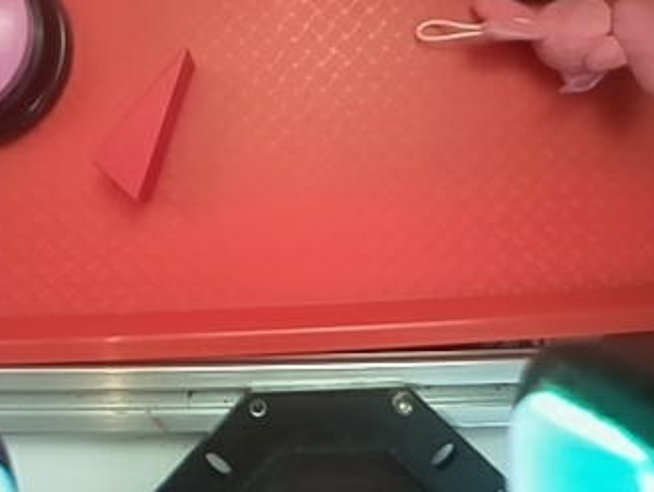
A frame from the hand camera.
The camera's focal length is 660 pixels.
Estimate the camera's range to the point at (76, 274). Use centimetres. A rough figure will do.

It's 29 cm away.

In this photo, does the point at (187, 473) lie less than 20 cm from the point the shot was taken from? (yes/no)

No.

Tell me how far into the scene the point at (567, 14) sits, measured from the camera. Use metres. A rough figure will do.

Looks like 0.28 m.

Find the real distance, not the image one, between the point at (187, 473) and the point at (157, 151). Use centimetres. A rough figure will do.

About 14 cm.

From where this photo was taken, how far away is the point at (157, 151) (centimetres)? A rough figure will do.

Around 28 cm.

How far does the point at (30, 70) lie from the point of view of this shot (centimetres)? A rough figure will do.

The camera is 27 cm from the point at (30, 70).

